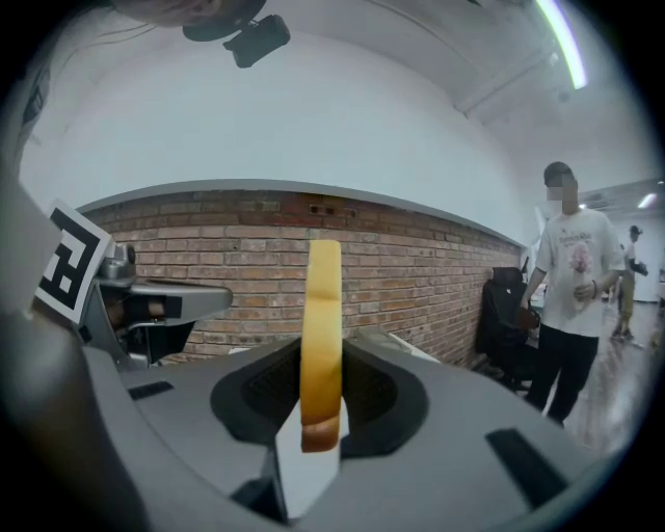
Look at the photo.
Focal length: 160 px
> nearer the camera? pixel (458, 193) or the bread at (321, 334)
The bread at (321, 334)
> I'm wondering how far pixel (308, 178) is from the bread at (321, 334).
0.572 meters
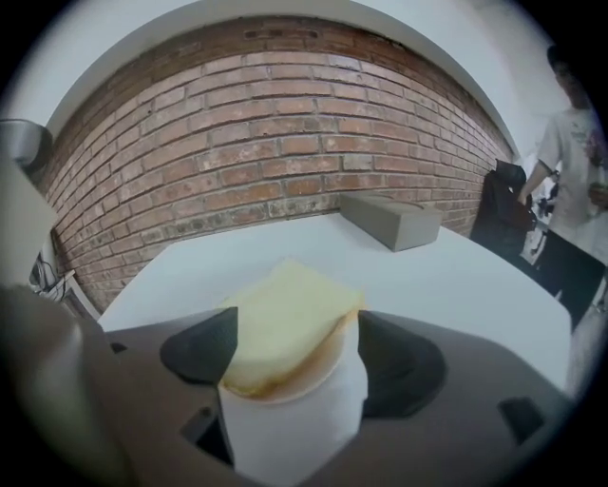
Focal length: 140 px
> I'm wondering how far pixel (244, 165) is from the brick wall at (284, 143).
0.123 meters
